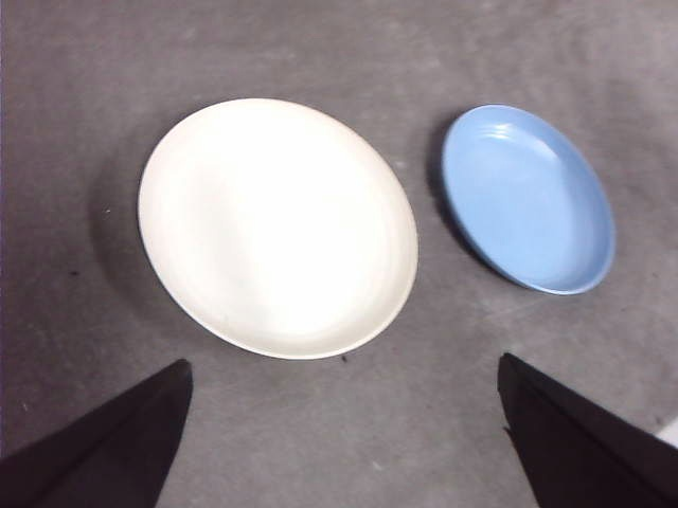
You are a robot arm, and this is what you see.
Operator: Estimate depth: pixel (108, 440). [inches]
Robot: Approximately 3.4 inches
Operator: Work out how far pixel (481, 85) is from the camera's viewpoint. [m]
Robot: Approximately 0.534 metres
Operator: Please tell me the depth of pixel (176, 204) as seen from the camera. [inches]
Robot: Approximately 12.9 inches
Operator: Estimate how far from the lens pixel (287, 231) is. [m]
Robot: Approximately 0.363 metres
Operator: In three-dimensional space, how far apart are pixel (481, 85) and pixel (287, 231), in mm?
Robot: Approximately 310 millimetres
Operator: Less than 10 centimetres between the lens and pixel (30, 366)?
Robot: Nope
